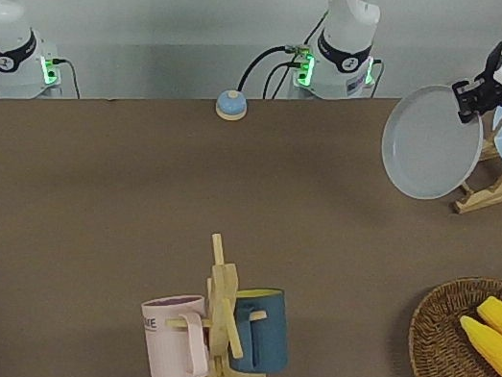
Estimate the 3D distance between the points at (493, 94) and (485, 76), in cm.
3.5
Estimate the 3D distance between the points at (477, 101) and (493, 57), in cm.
8.9
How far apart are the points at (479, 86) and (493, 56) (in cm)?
4.7
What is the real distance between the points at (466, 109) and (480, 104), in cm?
1.9
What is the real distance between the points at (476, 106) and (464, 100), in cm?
5.1
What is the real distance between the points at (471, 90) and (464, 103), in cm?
2.1
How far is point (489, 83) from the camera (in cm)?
80.7
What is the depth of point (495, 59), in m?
0.78
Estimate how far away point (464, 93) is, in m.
0.83
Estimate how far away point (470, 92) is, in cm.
83.4
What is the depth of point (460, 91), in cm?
83.3
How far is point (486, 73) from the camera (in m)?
0.80
